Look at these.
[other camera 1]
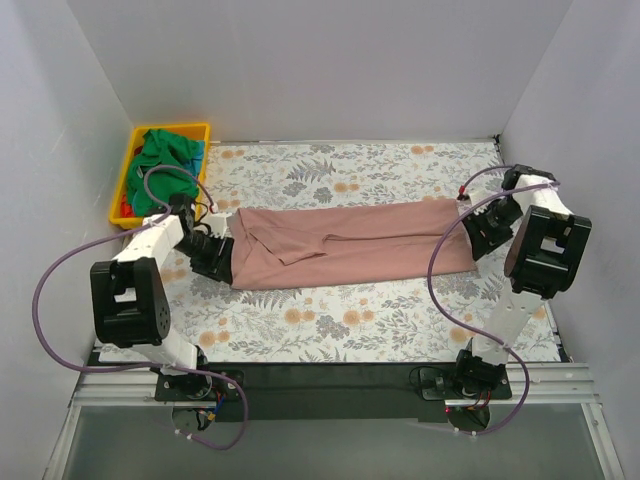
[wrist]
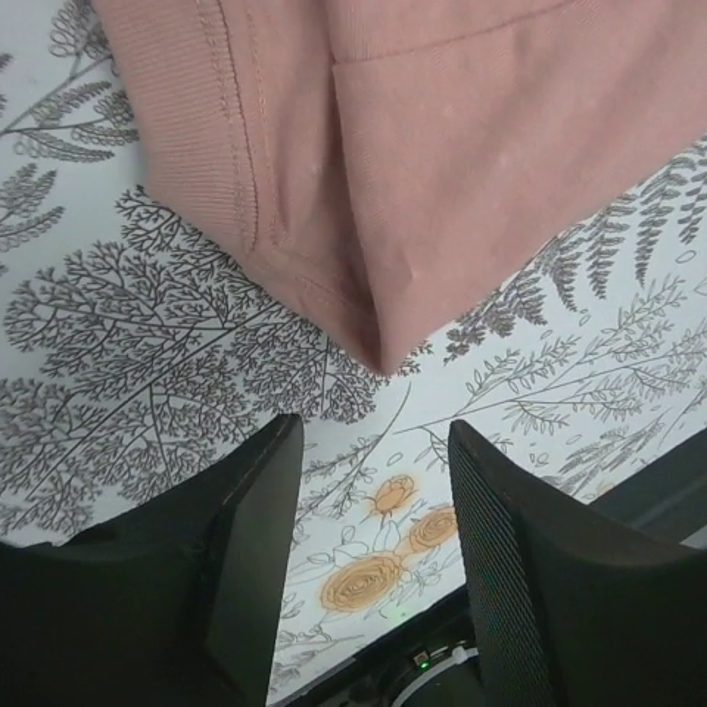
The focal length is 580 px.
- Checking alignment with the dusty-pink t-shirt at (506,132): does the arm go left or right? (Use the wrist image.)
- right
